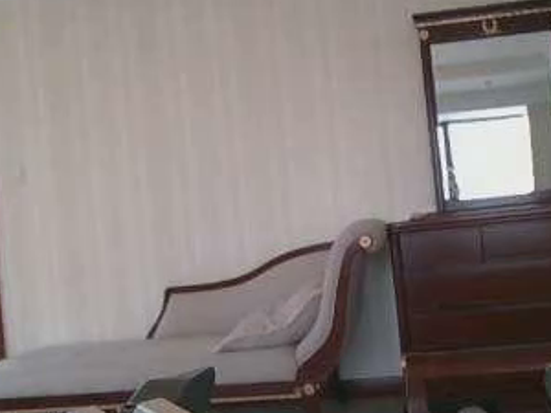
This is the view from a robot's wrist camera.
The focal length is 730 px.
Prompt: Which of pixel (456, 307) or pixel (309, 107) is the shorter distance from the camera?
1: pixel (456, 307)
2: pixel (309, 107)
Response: 1: pixel (456, 307)

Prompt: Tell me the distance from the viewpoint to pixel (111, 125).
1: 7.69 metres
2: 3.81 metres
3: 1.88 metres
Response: 2: 3.81 metres

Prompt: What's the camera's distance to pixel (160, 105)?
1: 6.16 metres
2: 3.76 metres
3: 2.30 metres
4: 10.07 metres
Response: 2: 3.76 metres

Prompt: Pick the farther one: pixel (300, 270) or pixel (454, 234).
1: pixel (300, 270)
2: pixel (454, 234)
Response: 1: pixel (300, 270)

